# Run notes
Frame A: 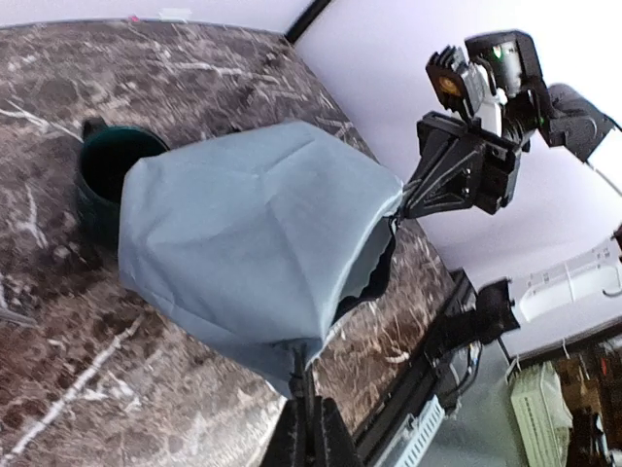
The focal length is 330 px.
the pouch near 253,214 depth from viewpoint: 12.0cm
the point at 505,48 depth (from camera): 23.6cm
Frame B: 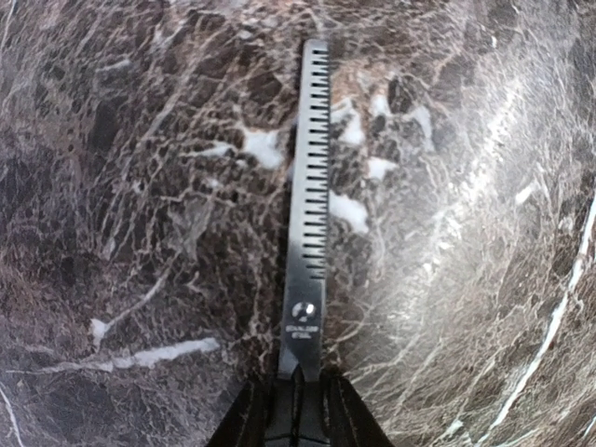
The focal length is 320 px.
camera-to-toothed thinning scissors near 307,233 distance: 8.0cm
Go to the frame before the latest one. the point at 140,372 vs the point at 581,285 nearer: the point at 140,372
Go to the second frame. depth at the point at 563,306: 8.8cm
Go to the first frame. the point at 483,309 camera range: 46.8cm
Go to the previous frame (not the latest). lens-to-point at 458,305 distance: 61.5cm
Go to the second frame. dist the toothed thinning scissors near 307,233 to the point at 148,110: 5.2cm
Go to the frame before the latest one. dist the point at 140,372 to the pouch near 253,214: 22.4cm
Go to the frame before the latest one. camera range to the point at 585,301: 54.5cm
